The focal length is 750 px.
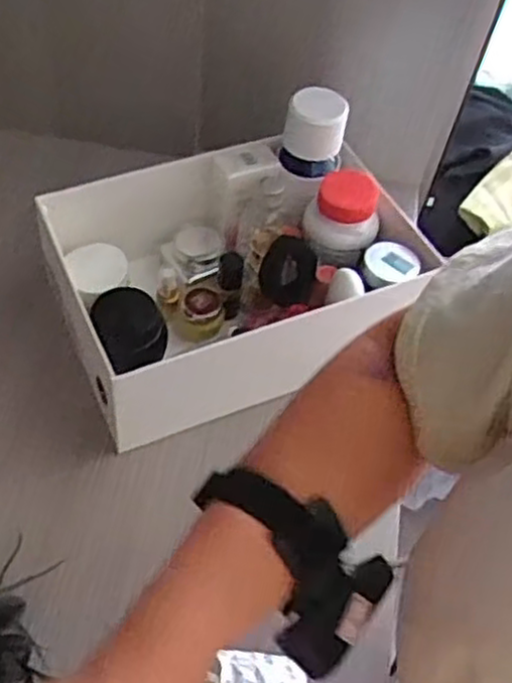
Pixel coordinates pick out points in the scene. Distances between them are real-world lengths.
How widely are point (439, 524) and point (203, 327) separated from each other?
35.3cm

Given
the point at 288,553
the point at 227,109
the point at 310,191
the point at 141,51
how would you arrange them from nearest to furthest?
the point at 288,553 < the point at 310,191 < the point at 141,51 < the point at 227,109

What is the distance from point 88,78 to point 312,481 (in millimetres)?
596

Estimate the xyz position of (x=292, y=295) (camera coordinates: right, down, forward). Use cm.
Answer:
(3.1, -4.1, 66.6)

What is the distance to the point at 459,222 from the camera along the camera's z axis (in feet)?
3.525

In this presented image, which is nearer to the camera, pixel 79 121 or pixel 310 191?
pixel 310 191

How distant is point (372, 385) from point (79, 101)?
591mm

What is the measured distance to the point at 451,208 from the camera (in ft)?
3.541

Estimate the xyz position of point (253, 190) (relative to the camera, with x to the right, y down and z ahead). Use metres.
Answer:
(-0.004, -0.137, 0.680)

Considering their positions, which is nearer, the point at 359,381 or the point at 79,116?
the point at 359,381

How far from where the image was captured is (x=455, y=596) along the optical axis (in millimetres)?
323

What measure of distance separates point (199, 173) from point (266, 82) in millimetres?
212

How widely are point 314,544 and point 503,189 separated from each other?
0.825m

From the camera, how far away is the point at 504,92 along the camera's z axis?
1.174 m

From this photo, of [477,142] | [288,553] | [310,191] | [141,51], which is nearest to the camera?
[288,553]

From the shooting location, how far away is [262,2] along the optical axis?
0.704 metres

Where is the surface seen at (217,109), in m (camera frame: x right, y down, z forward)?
(-0.046, -0.266, 0.850)

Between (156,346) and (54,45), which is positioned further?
(54,45)

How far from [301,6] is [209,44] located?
0.102 metres

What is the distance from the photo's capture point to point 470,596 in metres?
0.310

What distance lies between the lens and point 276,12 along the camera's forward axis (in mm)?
722

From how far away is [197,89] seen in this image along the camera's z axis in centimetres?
81.8

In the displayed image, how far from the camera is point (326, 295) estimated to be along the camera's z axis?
664 mm
